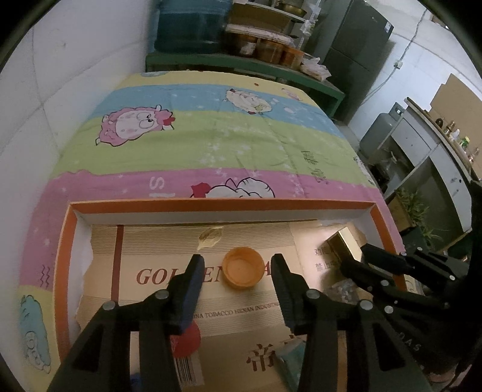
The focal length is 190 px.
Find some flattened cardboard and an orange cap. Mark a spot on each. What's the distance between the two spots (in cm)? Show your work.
Flattened cardboard: pixel (157, 241), depth ≈ 13.1 cm
Orange cap: pixel (241, 268), depth ≈ 12.9 cm
Gap in the image plane ≈ 6.7 cm
Depth gap = 13.1 - 12.9 = 0.2 cm
Total distance = √(gap in the image plane² + depth gap²) = √(6.7² + 0.2²) = 6.7 cm
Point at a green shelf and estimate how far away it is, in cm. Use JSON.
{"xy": [241, 65], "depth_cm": 50.2}
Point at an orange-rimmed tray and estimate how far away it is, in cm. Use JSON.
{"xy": [217, 205], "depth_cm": 13.2}
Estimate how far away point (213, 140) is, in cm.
21.2
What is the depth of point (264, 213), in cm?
15.0
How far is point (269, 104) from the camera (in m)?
0.313
